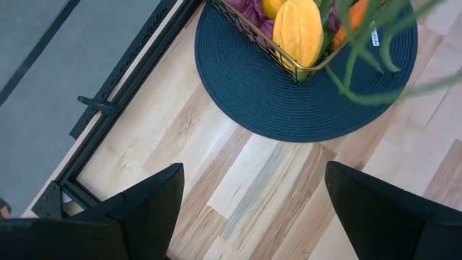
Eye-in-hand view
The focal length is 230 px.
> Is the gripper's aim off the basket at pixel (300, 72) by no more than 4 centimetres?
no
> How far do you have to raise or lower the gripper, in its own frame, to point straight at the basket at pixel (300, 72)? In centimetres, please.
up: 2
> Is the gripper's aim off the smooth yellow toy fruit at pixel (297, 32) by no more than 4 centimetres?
no
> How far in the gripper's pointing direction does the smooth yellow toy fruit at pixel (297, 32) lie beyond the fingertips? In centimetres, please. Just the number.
25
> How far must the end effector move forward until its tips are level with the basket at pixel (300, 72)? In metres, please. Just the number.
0.25
